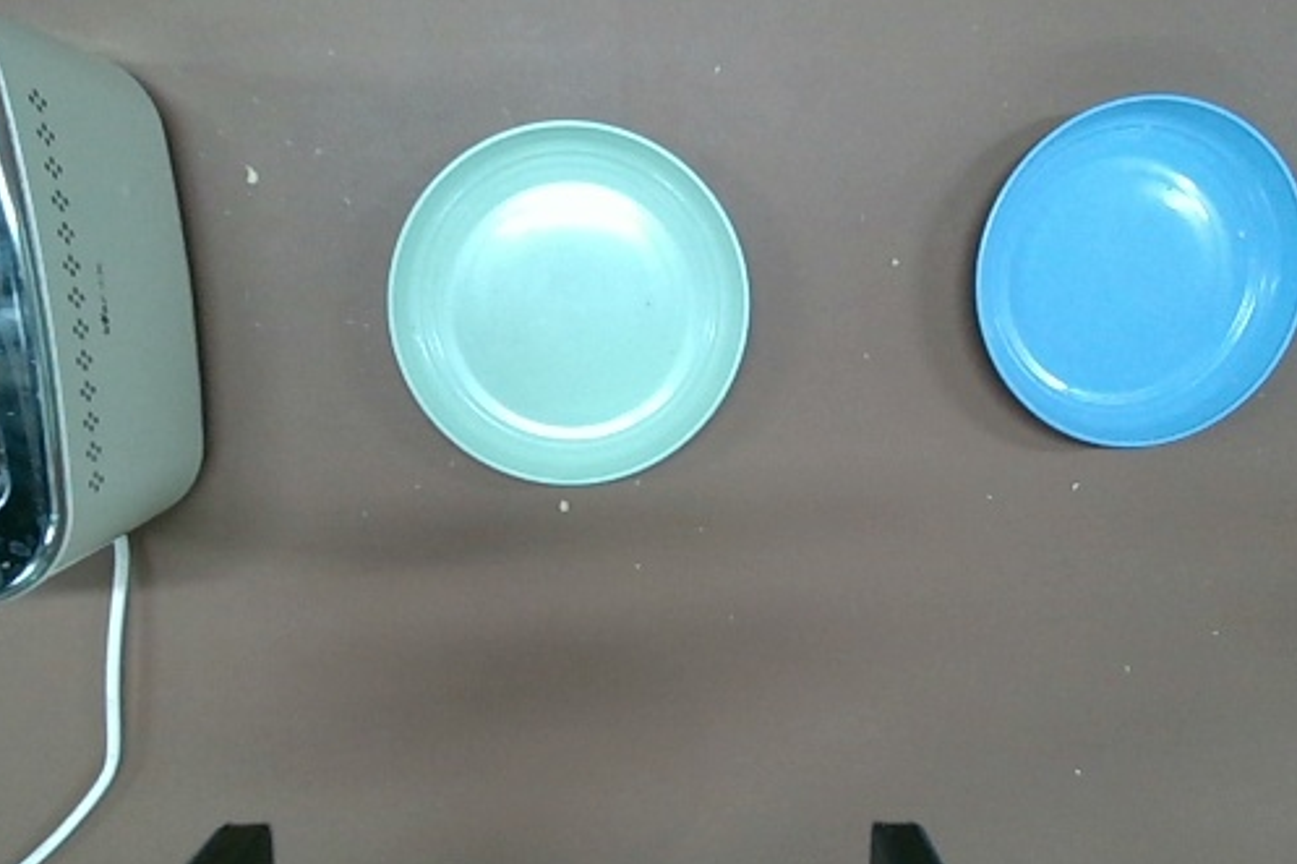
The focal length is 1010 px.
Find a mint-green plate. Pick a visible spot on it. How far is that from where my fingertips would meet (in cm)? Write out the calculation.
Where the fingertips would meet: at (576, 844), depth ≈ 16.4 cm
Mint-green plate: at (570, 270), depth ≈ 57.1 cm
Ahead = object depth - fingertip depth = 57.1 - 16.4 = 40.7 cm
Right of the fingertips ≈ -2.9 cm
Down from the fingertips ≈ -17.1 cm
Straight-line distance = √(ahead² + right² + down²) = √(40.7² + (-2.9)² + (-17.1)²) = 44.2 cm
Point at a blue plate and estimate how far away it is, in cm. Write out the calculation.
Location: (1144, 249)
Edges: (1143, 97), (1143, 445)
Size in the image = 445 - 97 = 348 px
Physical size ≈ 19.8 cm
Distance from the camera = focal length × physical size / size in the image = 1010 × 19.8 / 348 = 57.5 cm
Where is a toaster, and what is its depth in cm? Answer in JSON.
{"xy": [43, 150], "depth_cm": 40.8}
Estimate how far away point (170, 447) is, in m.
0.522
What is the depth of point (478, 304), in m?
0.571
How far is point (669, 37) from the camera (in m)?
0.556
